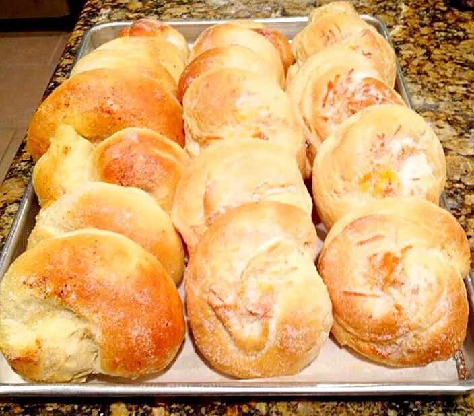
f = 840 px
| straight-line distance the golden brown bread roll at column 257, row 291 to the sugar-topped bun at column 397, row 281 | 3.6 inches |
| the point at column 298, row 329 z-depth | 21.7 inches |
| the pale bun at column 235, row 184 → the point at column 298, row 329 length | 4.7 inches |
